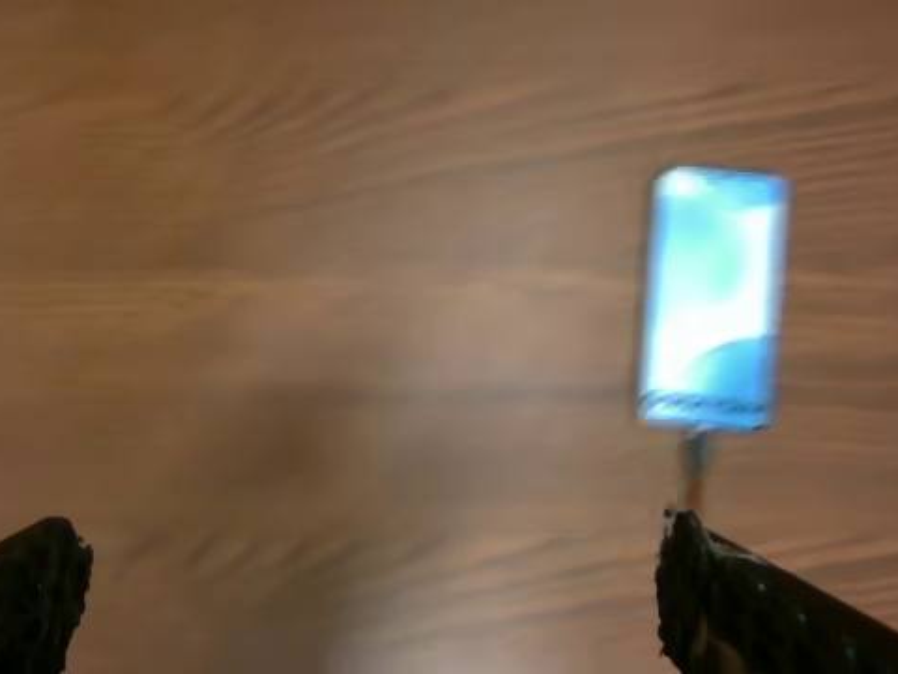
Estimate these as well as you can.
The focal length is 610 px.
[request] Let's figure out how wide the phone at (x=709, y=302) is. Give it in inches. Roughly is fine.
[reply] roughly 3 inches
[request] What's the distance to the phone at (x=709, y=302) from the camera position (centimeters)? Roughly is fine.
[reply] roughly 38 centimeters
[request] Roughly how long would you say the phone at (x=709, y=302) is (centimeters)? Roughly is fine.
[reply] roughly 17 centimeters
